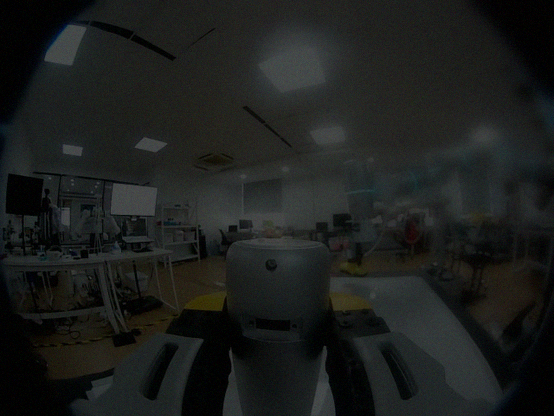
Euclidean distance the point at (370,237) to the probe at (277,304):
0.58 m.
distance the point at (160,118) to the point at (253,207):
3.97 m.
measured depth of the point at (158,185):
3.99 m.
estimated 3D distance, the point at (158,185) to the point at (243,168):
2.37 m.
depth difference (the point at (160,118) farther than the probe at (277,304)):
2.04 m.
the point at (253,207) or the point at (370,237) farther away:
The point at (253,207).
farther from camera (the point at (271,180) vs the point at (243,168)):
The point at (271,180).
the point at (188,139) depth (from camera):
2.99 m.
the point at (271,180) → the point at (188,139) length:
3.01 m.
